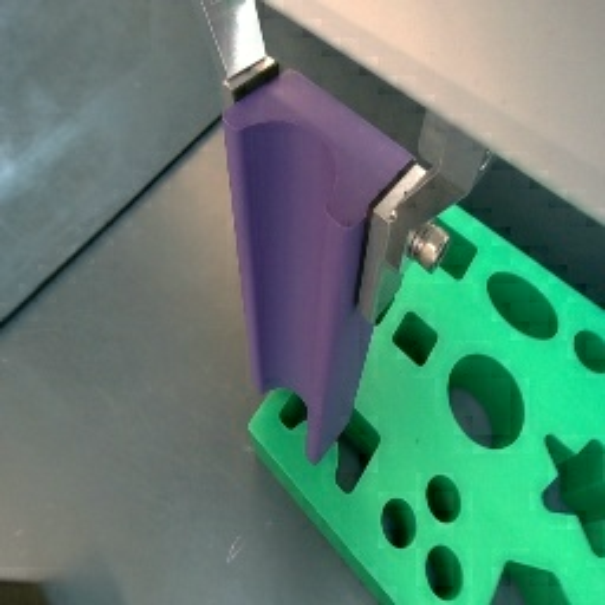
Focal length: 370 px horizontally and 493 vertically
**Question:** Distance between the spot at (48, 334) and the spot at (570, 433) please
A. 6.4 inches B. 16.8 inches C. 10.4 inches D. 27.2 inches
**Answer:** B

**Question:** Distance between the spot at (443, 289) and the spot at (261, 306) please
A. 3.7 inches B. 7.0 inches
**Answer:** B

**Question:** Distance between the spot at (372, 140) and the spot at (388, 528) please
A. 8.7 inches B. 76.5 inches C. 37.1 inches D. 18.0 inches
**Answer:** A

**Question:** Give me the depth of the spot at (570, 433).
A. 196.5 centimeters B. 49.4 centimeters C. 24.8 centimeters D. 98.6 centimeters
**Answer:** C

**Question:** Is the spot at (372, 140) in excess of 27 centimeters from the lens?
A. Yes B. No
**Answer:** B

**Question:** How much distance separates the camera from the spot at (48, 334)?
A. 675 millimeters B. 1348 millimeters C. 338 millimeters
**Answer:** C

